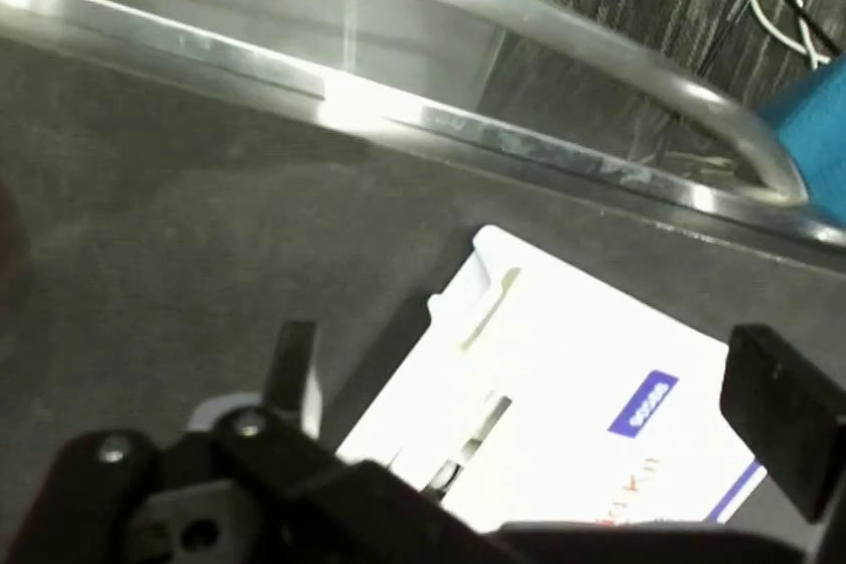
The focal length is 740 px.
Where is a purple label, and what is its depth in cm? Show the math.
Position in the image: (657, 386)
Edge pixels: (621, 434), (666, 373)
Size in the image = √((666 - 621)² + (434 - 373)²) = 76 px
True size ≈ 3.5 cm
Distance = focal length × true size / size in the image = 740 × 3.5 / 76 = 34.1 cm
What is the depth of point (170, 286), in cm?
33.0
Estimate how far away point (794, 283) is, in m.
0.387
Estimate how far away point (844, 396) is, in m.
0.127
